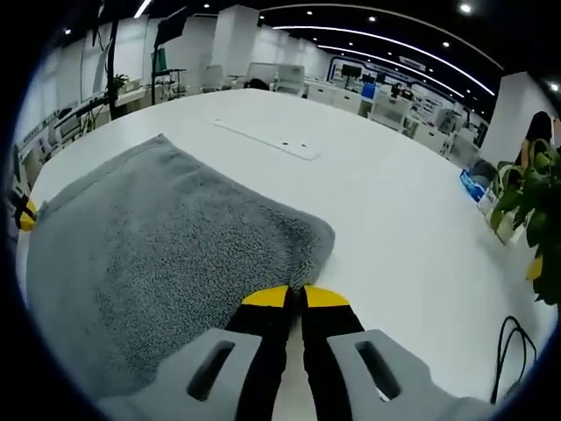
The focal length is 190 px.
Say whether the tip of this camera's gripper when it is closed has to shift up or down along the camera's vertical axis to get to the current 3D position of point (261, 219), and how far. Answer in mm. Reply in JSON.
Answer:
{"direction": "up", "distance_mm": 42}

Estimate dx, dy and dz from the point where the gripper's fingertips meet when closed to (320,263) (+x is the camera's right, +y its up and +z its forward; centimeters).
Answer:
(1.1, 1.1, 0.5)

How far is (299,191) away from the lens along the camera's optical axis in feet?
0.713

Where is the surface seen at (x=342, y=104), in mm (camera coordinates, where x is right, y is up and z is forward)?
(695, 1329, 2168)

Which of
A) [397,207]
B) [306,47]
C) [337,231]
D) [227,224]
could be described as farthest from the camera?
[306,47]

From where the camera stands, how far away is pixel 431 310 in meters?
0.115

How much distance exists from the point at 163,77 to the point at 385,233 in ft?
8.591

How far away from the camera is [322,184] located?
0.238 meters

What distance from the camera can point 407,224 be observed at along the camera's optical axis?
0.669ft

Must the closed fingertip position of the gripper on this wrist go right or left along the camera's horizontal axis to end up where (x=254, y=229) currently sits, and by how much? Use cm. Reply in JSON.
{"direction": "left", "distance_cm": 4.1}

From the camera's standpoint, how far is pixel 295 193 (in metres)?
0.214

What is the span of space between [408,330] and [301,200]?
171 millimetres

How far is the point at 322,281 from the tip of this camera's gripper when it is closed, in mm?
16

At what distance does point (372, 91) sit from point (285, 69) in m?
1.462

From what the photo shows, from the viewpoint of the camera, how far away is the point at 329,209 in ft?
0.662

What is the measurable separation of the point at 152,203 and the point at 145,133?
28.9 centimetres

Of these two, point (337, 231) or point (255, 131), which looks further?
point (255, 131)

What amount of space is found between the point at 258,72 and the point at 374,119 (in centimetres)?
183.8

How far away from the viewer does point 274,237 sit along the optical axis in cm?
14.8

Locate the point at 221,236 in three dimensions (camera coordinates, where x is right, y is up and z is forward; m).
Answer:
(-0.056, -0.026, 0.142)

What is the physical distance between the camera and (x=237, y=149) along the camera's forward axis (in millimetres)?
279

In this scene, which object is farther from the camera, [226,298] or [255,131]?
[255,131]

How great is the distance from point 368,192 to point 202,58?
5238 millimetres

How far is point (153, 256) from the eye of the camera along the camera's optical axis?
113 mm

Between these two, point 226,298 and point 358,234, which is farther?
point 358,234

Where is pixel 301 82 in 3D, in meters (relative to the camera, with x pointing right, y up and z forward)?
(0.157, 1.778, 2.285)

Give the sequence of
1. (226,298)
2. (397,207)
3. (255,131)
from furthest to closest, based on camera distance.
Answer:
(255,131) → (397,207) → (226,298)
